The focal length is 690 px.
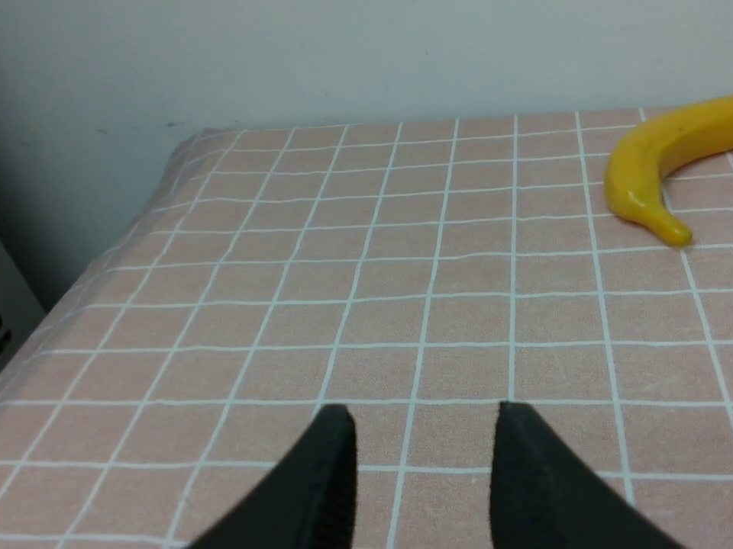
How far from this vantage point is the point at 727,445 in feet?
0.922

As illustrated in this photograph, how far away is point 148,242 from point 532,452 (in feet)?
1.421

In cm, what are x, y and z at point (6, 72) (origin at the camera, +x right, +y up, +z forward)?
(-32.1, 18.2, 64.4)

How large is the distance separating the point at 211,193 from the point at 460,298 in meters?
0.237

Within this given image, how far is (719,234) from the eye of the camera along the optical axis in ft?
1.286

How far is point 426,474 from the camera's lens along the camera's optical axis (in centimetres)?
29.6

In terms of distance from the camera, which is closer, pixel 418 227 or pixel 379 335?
pixel 379 335

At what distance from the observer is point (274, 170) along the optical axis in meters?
0.547

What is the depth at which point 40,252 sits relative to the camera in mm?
788

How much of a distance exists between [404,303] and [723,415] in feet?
0.565

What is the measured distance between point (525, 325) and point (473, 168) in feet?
0.576

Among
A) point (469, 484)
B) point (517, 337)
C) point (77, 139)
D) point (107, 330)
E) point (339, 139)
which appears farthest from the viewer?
point (77, 139)

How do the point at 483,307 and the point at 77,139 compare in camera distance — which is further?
the point at 77,139

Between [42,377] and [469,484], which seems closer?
[469,484]

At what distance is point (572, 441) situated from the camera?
296mm

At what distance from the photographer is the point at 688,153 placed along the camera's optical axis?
1.454ft

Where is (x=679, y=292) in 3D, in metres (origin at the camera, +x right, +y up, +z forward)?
(0.167, -0.010, 0.359)

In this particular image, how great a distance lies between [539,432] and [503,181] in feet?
1.298

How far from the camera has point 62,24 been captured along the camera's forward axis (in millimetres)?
603

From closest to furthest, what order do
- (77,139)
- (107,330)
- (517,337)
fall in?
(517,337)
(107,330)
(77,139)

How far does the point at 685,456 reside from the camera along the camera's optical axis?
11.05 inches

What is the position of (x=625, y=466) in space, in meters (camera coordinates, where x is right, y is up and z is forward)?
(0.108, -0.080, 0.282)

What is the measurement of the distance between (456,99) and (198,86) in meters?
0.226
